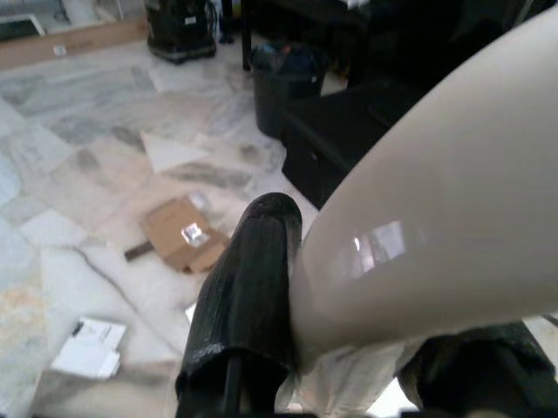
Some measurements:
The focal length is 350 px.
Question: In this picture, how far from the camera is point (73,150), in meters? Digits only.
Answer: 1.203

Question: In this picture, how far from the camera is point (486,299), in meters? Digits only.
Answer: 0.064

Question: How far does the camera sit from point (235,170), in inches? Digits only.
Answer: 45.8

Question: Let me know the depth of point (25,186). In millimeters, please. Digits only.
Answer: 1077

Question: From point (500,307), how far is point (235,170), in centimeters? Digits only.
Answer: 112.1

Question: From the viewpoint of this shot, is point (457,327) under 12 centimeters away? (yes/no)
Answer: Yes.

